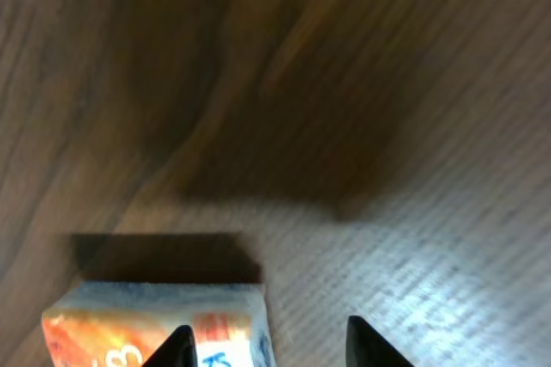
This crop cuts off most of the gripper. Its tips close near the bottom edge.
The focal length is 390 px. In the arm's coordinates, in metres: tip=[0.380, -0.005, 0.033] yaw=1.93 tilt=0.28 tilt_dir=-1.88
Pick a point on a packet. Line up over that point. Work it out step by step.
Packet: at (110, 323)
Spot straight below the gripper: (287, 282)
Error right in the image ≈ -0.052 m
Error up in the image ≈ -0.006 m
Image right, in the arm's axes = (cos(yaw), sin(yaw)) = (cos(1.93), sin(1.93)) = (-0.352, 0.936)
Image up, in the arm's axes = (-sin(yaw), cos(yaw)) = (-0.936, -0.352)
Move = error right × image right + error up × image up = -0.052 × (-0.352, 0.936) + (-0.006) × (-0.936, -0.352) = (0.024, -0.047) m
Goal = tip + move = (0.380, -0.005) + (0.024, -0.047) = (0.404, -0.052) m
Distance to move = √(0.024² + (-0.047)²) = 0.053 m
Lined up before the move (within 0.02 m)? 0.053 ≥ 0.02, so no
